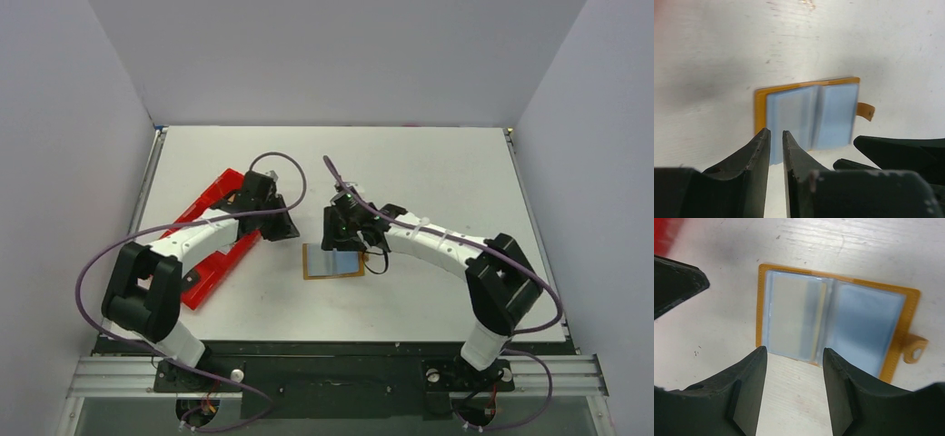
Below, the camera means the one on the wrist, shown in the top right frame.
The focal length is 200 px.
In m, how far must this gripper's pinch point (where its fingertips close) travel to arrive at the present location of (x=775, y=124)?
0.081

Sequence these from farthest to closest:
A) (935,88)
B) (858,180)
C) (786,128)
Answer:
1. (935,88)
2. (786,128)
3. (858,180)

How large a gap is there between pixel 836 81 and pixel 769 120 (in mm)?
106

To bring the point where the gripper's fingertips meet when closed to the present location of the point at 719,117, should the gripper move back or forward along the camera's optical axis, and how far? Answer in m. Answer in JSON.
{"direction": "forward", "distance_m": 0.046}

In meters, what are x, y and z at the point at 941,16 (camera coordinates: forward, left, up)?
(0.360, -0.243, 0.158)

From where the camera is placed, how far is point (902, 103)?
1.317 ft

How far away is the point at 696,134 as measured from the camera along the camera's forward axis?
18.6 centimetres

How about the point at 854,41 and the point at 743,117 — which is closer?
the point at 743,117

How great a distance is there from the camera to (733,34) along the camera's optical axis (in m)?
0.172

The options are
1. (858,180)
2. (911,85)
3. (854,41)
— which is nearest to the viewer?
(858,180)

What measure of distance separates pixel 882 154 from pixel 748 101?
0.496ft

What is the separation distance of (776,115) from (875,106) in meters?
0.200

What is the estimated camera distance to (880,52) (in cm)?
30.2

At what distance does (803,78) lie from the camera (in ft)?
0.776

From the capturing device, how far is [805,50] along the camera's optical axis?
224 millimetres

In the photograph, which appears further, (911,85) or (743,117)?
(911,85)

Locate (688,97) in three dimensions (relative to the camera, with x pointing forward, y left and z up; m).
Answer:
(0.169, 0.100, 0.011)

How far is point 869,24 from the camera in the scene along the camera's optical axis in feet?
0.875

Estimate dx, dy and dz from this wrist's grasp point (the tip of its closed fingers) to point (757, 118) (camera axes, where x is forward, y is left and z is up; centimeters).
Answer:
(7.0, 2.9, 0.8)

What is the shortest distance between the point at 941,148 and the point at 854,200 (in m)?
0.188

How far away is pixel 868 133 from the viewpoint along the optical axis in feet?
1.219

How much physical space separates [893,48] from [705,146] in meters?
0.300

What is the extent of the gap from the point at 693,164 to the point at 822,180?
0.205m

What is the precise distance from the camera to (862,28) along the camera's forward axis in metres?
0.262

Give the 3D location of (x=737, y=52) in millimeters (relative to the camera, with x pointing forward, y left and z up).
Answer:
(180, 58, 53)

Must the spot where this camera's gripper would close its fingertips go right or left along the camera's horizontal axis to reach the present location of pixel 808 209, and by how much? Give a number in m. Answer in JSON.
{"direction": "right", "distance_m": 0.020}
